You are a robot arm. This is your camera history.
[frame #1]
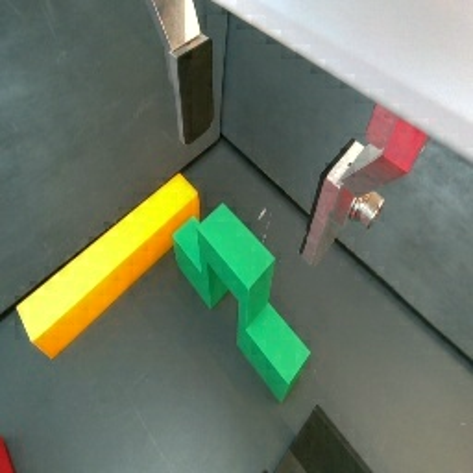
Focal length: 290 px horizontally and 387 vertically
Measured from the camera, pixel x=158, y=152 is 38.5 centimetres away.
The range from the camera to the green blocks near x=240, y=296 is 23.1 centimetres.
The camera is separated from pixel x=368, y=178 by 9.9 centimetres.
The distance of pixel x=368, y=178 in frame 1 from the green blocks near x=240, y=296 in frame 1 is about 14.6 centimetres.
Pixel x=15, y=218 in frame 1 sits 30.5 centimetres from the camera.
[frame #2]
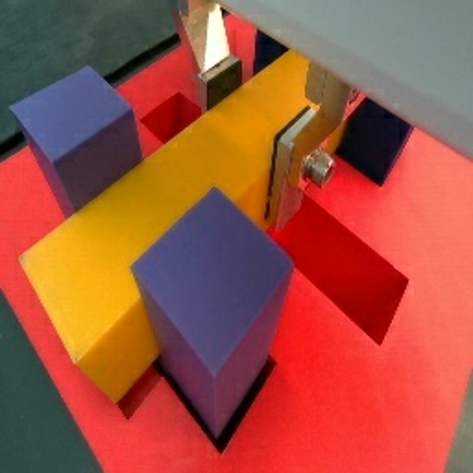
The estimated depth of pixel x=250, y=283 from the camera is 7.2 centimetres.
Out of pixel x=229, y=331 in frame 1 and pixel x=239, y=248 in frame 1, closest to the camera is pixel x=239, y=248 in frame 1.
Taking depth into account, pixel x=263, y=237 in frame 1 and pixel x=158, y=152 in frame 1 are 16.3 centimetres apart.
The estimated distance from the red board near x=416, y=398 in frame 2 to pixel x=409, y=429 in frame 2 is 1.1 centimetres.
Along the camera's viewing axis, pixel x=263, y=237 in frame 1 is 36.0 centimetres out.
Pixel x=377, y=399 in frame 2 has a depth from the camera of 11.3 centimetres.
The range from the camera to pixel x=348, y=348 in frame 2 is 12.2 centimetres.
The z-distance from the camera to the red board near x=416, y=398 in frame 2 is 11.4 centimetres.
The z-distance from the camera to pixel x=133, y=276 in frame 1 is 32.5 centimetres.
